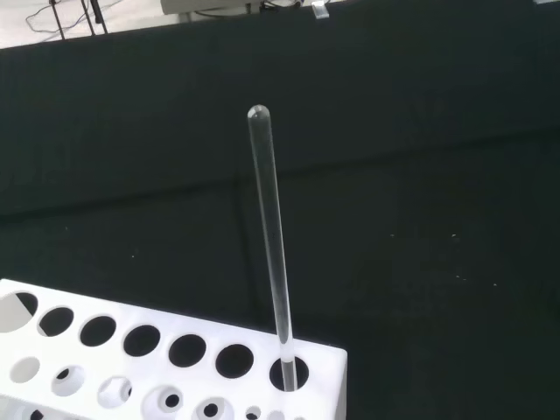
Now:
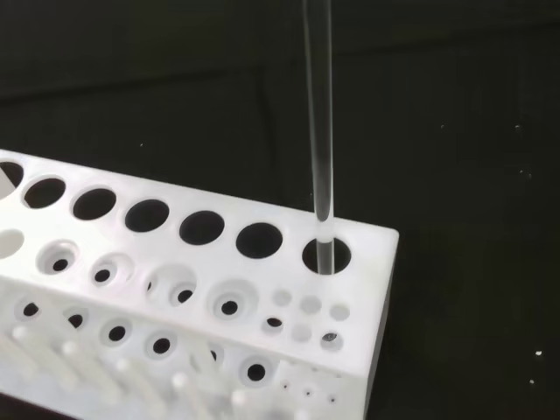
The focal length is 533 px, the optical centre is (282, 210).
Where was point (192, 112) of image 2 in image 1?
[177, 223]
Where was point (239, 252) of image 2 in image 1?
[218, 372]
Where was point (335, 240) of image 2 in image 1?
[296, 358]
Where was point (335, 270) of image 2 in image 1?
[297, 386]
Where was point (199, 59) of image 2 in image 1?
[183, 172]
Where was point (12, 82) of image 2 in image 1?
[17, 197]
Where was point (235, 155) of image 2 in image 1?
[216, 262]
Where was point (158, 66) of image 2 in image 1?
[148, 179]
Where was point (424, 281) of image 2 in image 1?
[379, 377]
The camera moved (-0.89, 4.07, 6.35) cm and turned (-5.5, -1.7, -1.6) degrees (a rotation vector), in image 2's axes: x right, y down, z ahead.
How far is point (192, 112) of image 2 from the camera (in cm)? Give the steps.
Match in image 1: (177, 223)
Lens distortion: small
Without the rotation = (177, 223) rotated by (5.5, 1.7, 1.6) degrees = (193, 169)
Shift in y = 169 − 112 = 57 px
Pixels from centre = 169 − 210 = -41 px
Depth = (focal length × move down − pixels from centre × move ahead) / shift = (533 × 4.07 − (-41) × 6.35) / 57 = (2169.31 − (-260.35)) / 57 = 2429.66 / 57 = 42.6 cm
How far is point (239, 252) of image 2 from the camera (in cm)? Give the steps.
Match in image 1: (218, 372)
Lens distortion: small
Without the rotation = (218, 372) rotated by (5.5, 1.7, 1.6) degrees = (232, 316)
Shift in y = 316 − 252 = 64 px
Pixels from centre = 316 − 210 = 106 px
Depth = (focal length × move down − pixels from centre × move ahead) / shift = (533 × 4.07 − 106 × 6.35) / 64 = (2169.31 − 673.1) / 64 = 1496.21 / 64 = 23.4 cm
